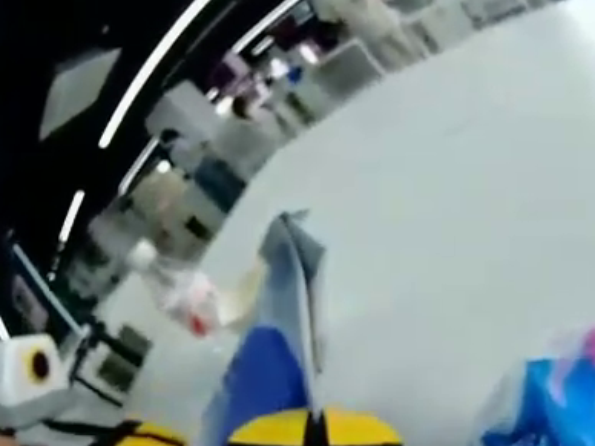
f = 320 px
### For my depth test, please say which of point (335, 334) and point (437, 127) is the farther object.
Point (437, 127)

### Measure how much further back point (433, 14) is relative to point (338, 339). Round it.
2.00 m

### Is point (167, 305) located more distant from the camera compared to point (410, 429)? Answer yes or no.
Yes

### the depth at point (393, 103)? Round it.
0.70 m

